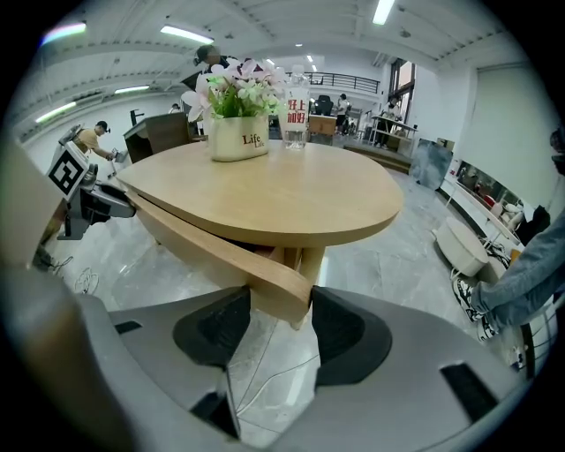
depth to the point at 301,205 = 0.112 m
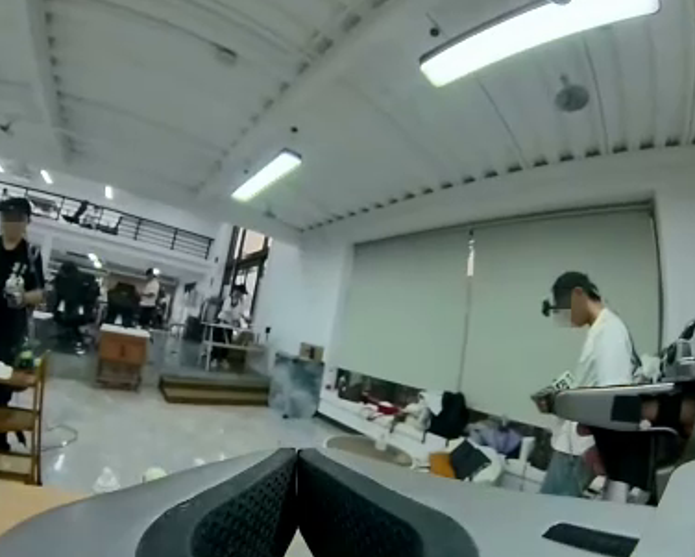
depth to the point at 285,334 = 4.264 m
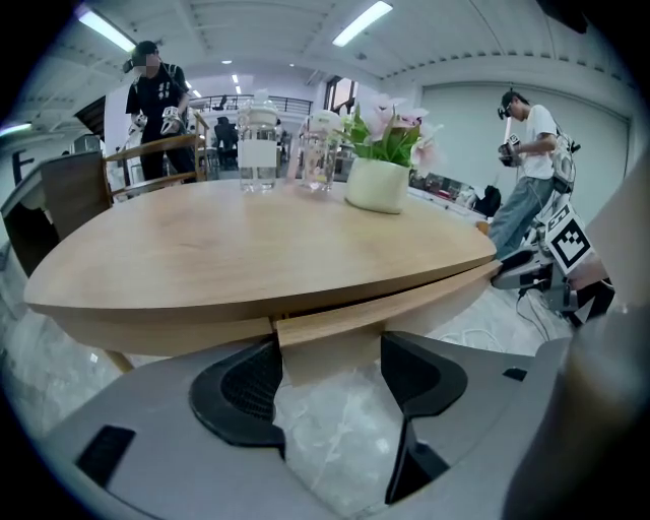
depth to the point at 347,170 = 3.775 m
